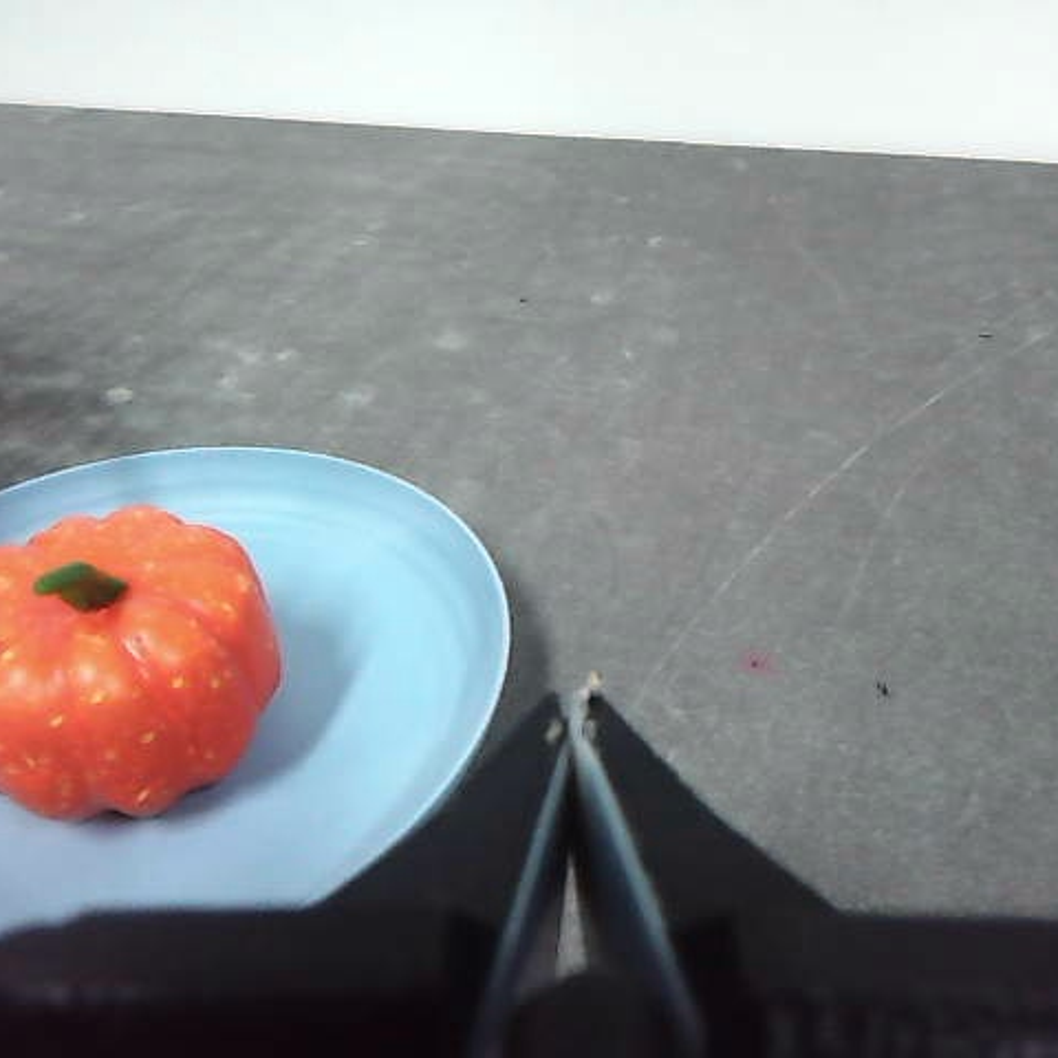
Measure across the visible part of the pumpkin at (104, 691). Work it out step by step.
True size ≈ 7.9 cm
Edge pixels: (74, 516), (125, 811)
Size in the image = √((125 − 74)² + (811 − 516)²) = 299 px
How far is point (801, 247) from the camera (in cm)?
56.4
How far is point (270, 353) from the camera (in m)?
0.459
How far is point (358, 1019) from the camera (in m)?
0.052
